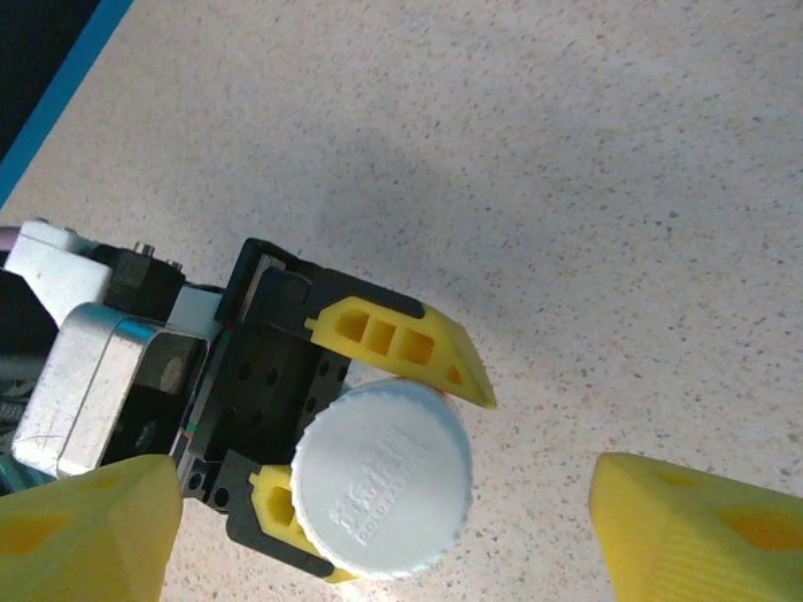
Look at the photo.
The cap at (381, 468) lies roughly 2.5 cm from the fingertips.
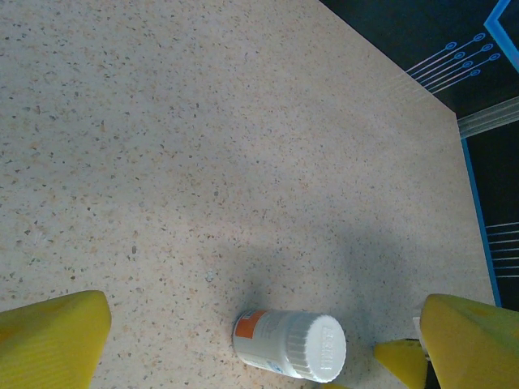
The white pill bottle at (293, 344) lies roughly 12.8 cm from the fingertips.
